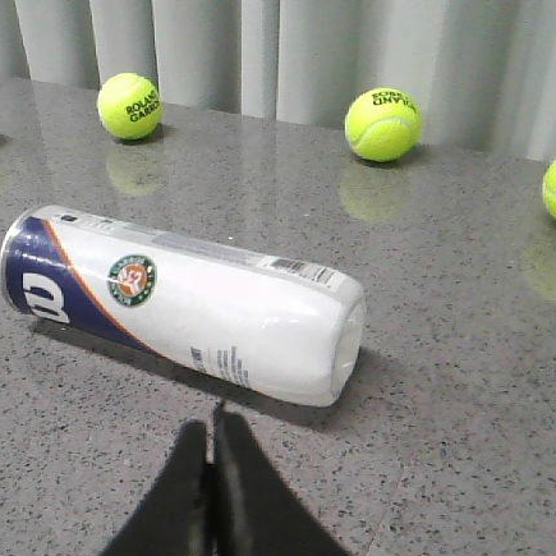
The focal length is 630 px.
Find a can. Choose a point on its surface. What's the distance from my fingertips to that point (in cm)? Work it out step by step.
Where the fingertips would meet: at (219, 464), depth ≈ 11.7 cm
Can: at (182, 304), depth ≈ 31.7 cm
Ahead = object depth − fingertip depth = 31.7 − 11.7 = 20.0 cm
Right of the fingertips ≈ -1.3 cm
Down from the fingertips ≈ -2.5 cm
Total distance = √(ahead² + right² + down²) = √(20.0² + (-1.3)² + (-2.5)²) = 20.2 cm
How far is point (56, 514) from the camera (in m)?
0.293
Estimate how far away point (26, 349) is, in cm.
39.4
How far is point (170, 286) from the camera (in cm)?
32.2
